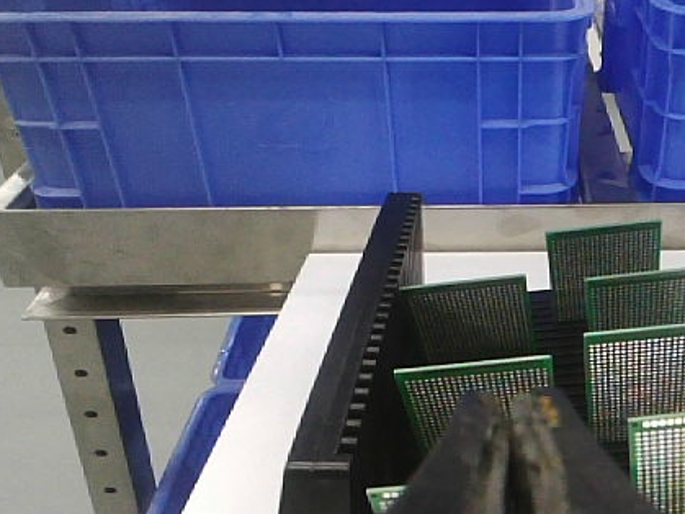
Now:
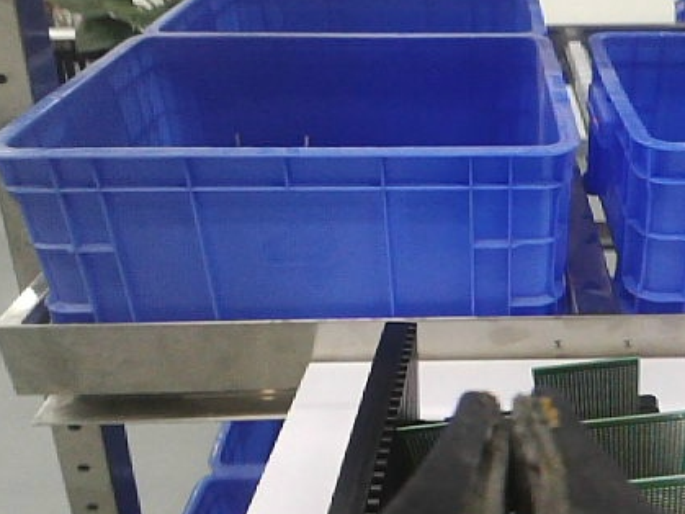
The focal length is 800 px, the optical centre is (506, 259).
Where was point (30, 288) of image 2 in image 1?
[16, 175]
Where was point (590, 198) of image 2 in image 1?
[605, 97]
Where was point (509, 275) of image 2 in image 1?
[519, 159]
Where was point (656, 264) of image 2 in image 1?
[675, 148]
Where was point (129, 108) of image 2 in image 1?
out of view
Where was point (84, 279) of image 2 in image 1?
[69, 160]
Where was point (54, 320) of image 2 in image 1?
[40, 204]
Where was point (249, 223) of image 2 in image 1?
[241, 99]
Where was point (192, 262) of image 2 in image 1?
[182, 143]
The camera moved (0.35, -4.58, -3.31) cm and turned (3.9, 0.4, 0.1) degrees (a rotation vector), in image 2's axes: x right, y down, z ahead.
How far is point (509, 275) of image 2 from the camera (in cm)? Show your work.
Match in image 1: (519, 159)
Lens distortion: small
Corrected for the turn = (519, 159) rotated by (-3.9, -0.4, -0.1) degrees = (513, 214)
Disparity in y = 214 - 275 = -61 px
Pixels from centre = 214 - 259 = -45 px
Depth = (focal length × move down - pixels from centre × move ahead) / disparity = (800 × (-4.58) - (-45) × (-3.31)) / (-61) = (-3664 - 148.95) / (-61) = -3812.95 / (-61) = 62.5 cm
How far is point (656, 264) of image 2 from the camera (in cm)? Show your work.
Match in image 1: (675, 148)
Lens distortion: small
Corrected for the turn = (675, 148) rotated by (-3.9, -0.4, -0.1) degrees = (668, 203)
Disparity in y = 203 - 264 = -61 px
Pixels from centre = 203 - 259 = -56 px
Depth = (focal length × move down - pixels from centre × move ahead) / disparity = (800 × (-4.58) - (-56) × (-3.31)) / (-61) = (-3664 - 185.36) / (-61) = -3849.36 / (-61) = 63.1 cm
